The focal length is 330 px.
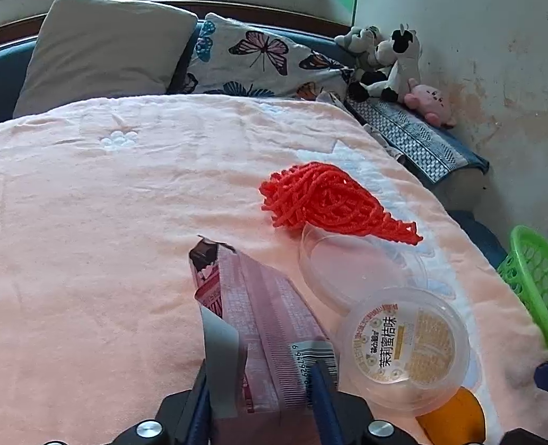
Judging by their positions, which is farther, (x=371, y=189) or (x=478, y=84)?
(x=478, y=84)

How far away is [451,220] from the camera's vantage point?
0.318 metres

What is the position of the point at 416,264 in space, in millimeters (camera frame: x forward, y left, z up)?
(252, -118, -31)

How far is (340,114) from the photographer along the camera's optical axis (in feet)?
1.567

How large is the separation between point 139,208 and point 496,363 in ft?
0.966

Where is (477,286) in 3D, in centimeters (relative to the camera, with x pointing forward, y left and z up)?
(24.6, -18.2, -4.8)

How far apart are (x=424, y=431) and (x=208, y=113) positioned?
0.390 m

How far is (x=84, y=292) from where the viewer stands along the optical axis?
0.165m

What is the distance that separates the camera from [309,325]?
12.7 centimetres

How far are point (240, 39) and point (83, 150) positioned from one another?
89.2 centimetres

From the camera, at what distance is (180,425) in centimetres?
7.2

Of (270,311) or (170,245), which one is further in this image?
(170,245)

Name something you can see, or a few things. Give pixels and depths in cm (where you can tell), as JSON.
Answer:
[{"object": "clear plastic cup", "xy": [406, 350]}, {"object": "pink wrapper", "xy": [262, 334], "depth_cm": 11.5}, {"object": "clear flat lid", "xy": [353, 265]}, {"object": "red mesh net", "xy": [326, 202]}, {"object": "peach blanket", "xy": [24, 271], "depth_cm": 16.5}]

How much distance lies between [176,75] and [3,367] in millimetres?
1063

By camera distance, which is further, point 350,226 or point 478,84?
point 478,84

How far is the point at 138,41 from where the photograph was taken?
0.846m

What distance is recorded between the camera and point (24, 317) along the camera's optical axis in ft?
0.466

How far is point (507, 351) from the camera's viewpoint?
0.651ft
